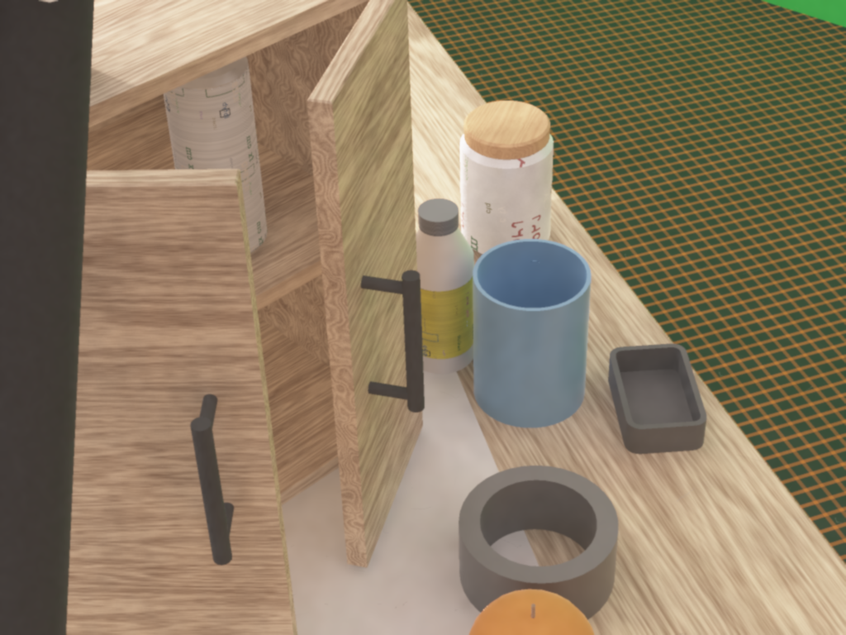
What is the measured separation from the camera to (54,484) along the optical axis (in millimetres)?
654

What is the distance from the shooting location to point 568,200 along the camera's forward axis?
2.908m

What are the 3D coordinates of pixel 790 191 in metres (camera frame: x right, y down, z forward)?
(0.710, -0.244, 2.912)

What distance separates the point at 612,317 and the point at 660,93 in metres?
2.076

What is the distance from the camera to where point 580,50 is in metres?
3.359

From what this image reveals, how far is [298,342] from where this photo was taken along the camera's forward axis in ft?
3.862

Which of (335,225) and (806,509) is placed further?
(806,509)

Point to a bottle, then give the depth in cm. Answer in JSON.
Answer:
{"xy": [444, 288], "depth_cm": 111.3}

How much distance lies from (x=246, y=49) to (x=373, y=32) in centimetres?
7.2

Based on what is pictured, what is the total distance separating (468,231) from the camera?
1.277 metres

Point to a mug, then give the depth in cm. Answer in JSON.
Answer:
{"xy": [530, 343], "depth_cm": 106.6}

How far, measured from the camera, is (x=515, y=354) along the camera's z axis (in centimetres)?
107.5

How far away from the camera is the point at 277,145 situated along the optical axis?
1063 millimetres

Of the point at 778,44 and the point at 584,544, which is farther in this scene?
the point at 778,44

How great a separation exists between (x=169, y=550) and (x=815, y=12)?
2876 millimetres

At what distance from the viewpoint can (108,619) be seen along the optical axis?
36.82 inches

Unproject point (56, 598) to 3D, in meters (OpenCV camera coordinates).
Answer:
(-0.169, 0.129, 0.695)

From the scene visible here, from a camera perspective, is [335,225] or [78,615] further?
[78,615]

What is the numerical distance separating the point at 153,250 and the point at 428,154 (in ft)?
2.235
